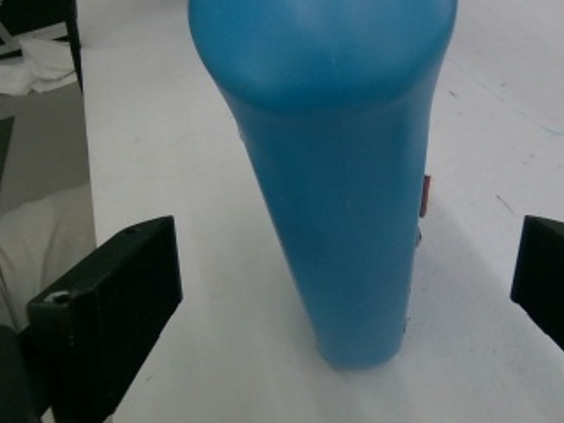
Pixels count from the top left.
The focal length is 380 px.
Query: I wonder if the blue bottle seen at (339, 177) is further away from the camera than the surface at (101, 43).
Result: No.
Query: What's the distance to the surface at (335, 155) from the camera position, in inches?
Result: 2.8 in.
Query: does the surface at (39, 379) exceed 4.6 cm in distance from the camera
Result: Yes.
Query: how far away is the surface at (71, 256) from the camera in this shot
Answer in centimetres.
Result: 45.5 cm.
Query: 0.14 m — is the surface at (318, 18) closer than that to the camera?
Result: Yes.
